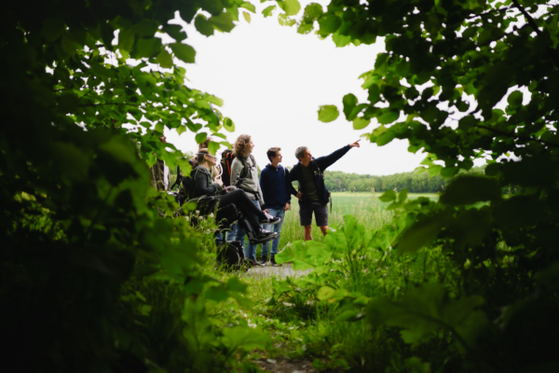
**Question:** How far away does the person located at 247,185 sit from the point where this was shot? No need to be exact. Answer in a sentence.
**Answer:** Looking through the camera, the person located at 247,185 is about 16 feet away.

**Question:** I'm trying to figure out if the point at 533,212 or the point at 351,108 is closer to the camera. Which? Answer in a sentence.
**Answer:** Comparing how far the point at 533,212 and the point at 351,108 are from the camera, the nearer is the point at 533,212.

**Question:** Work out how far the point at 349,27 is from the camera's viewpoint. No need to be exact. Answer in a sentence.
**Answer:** The camera sees the point at 349,27 at a depth of 6 feet.

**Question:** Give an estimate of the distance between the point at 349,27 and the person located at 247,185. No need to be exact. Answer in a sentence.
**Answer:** Measured point to point, the point at 349,27 and the person located at 247,185 are 11 feet apart.

